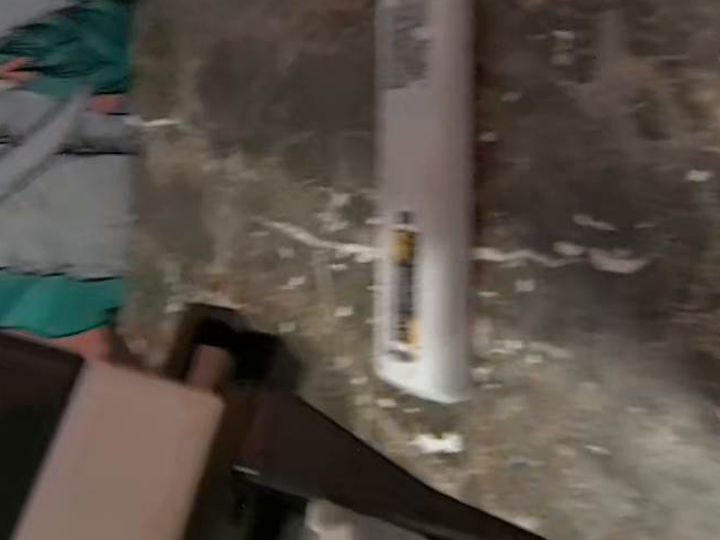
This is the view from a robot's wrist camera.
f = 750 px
Q1. How far back from the spot at 656,225 is the remote control @ 429,118 along the optical axis?
A1. 7.3 cm.

Q2. Find the real distance, not the image one, between the remote control @ 429,118 and the spot at 277,460.
A2. 16.8 cm.

Q3. Estimate the camera's range to the spot at 432,285.
A3. 31.8 cm.

